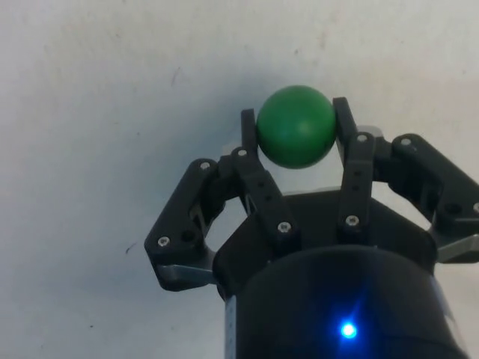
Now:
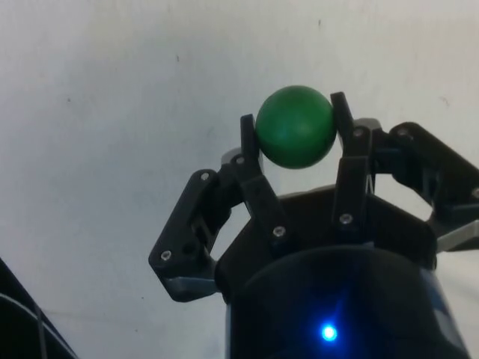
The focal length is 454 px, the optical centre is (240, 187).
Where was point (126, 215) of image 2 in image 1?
[56, 211]
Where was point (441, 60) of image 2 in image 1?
out of view
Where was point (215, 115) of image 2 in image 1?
[178, 51]
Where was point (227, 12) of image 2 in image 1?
out of view
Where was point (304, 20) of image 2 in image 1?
out of view
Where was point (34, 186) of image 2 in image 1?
out of view
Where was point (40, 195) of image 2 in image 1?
out of view
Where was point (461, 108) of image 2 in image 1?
out of view
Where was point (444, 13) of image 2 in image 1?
out of view
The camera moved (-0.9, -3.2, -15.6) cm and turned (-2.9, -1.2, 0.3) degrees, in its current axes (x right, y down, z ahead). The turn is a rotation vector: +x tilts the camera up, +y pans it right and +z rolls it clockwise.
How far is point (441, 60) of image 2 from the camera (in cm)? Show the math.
Same point in image 1: out of view, so can't triangulate
Depth ~ 40.8 cm
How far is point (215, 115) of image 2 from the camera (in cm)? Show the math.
Same point in image 1: (178, 51)
Lens distortion: small
Corrected for the turn = (178, 51) rotated by (2.9, 1.2, -0.3) degrees = (186, 26)
Parallax in y = 26 - 115 = -89 px
Pixels from centre = 26 - 187 = -161 px
Depth = (focal length * move down - pixels from centre * move ahead) / parallax = (454 * (-3.2) - (-161) * (-15.6)) / (-89) = (-1452.8 - 2511.6) / (-89) = -3964.4 / (-89) = 44.5 cm
